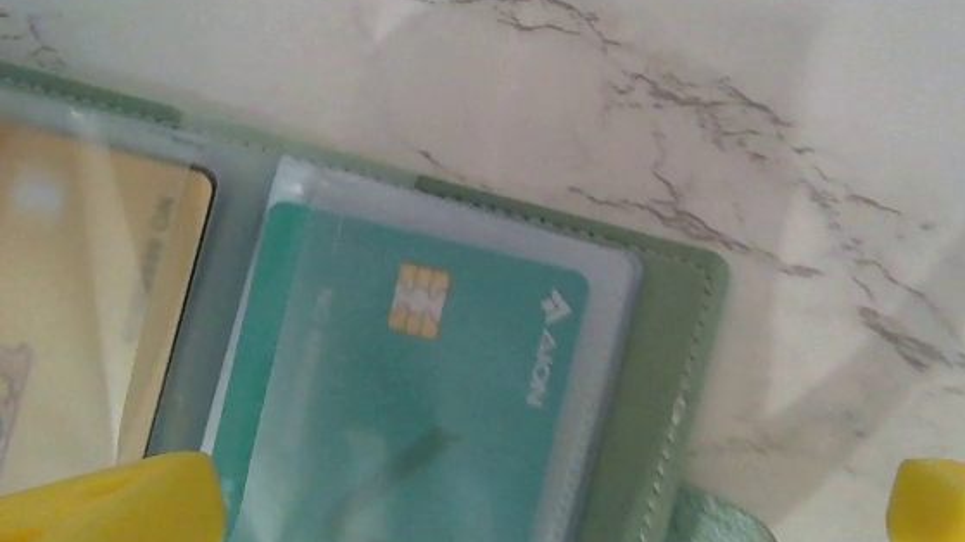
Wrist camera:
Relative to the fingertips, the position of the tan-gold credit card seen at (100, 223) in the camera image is higher.
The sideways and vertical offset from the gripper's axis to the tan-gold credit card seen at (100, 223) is 8 cm left and 2 cm up.
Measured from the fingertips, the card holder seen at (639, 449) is 3 cm away.
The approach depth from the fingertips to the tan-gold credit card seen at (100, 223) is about 4 cm.
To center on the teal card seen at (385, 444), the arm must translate left.
